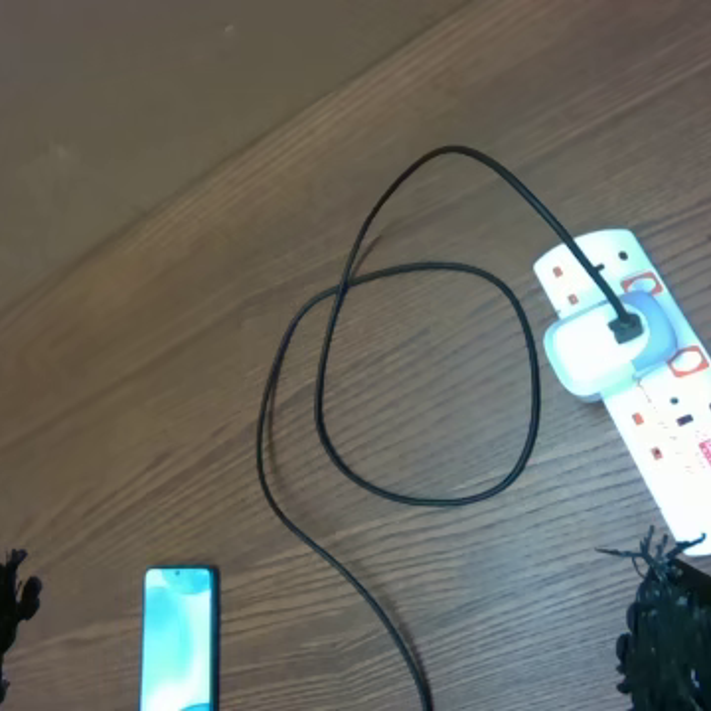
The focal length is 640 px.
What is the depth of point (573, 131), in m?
0.476
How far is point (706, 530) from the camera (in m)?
0.355
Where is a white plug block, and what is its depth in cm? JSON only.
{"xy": [706, 465], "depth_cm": 36.0}
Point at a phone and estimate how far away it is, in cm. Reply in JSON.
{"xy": [180, 589], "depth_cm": 53.1}
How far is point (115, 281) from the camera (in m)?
0.676
